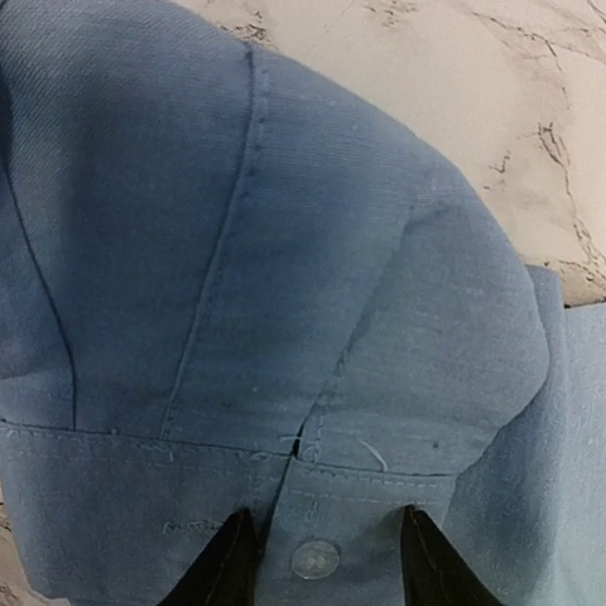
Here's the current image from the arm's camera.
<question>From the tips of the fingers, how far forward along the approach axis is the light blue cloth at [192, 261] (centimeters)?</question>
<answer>1.3</answer>
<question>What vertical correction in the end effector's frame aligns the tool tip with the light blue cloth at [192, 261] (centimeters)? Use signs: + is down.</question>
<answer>-6.3</answer>
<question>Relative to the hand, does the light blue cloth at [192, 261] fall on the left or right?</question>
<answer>left</answer>
